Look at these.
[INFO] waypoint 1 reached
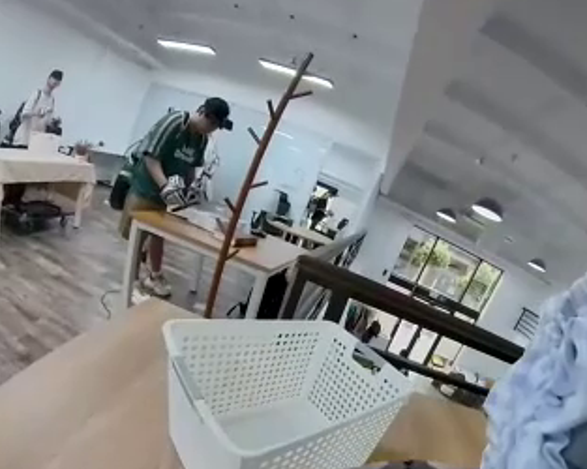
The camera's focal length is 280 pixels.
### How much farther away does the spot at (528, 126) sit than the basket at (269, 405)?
2.56 metres.

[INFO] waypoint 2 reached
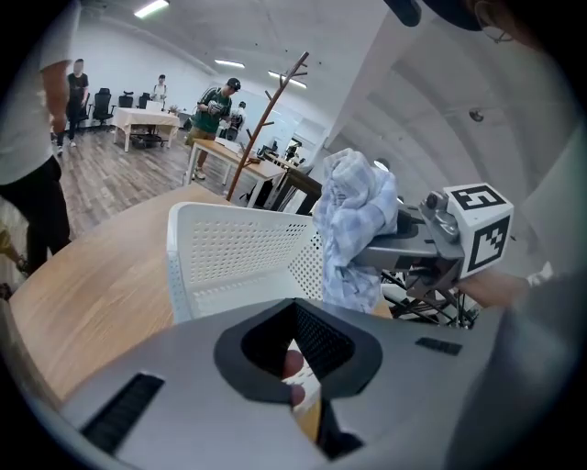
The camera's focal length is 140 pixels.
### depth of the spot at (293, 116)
3.75 metres.

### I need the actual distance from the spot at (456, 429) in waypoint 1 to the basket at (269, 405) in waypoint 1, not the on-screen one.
0.56 metres.

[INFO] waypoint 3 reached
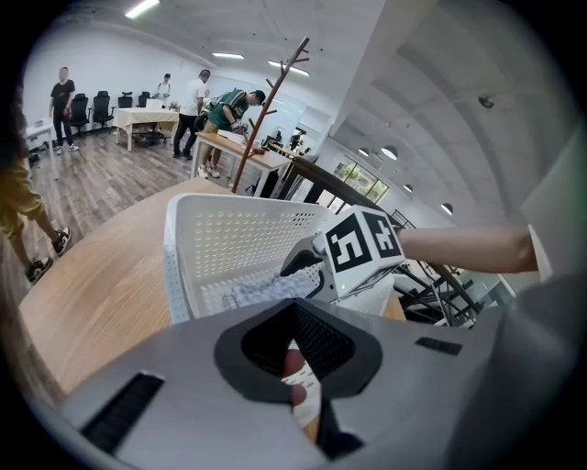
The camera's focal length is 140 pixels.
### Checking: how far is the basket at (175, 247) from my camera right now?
0.10 metres.

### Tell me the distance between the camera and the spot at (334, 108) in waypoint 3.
3.47 metres.

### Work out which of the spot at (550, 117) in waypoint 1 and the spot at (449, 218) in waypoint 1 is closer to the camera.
The spot at (550, 117) in waypoint 1.

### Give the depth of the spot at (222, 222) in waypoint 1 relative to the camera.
2.05 metres.

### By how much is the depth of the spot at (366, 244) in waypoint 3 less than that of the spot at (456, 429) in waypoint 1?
0.48 metres.

